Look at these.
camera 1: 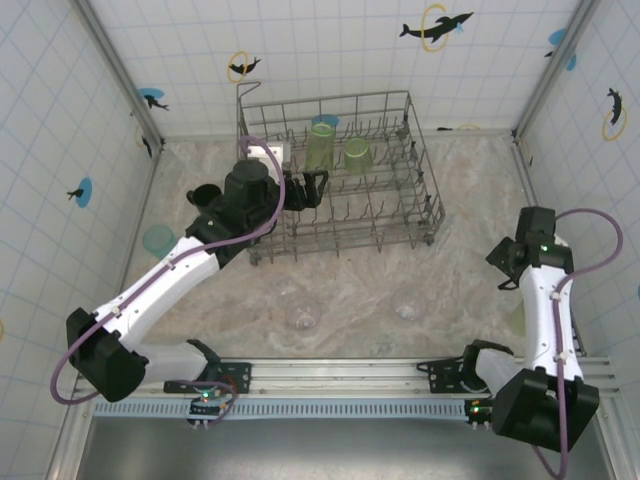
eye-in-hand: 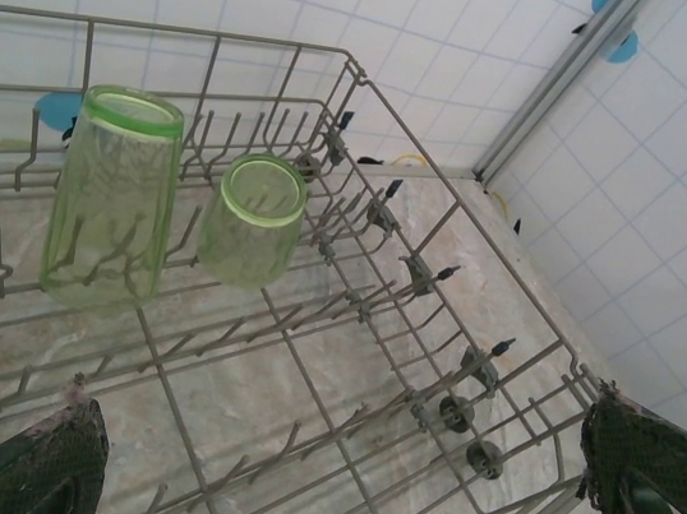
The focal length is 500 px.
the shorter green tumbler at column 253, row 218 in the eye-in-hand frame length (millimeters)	108
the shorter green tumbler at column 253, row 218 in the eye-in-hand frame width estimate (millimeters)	71
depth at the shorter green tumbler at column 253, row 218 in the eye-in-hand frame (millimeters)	357
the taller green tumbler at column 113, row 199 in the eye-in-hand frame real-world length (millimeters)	160
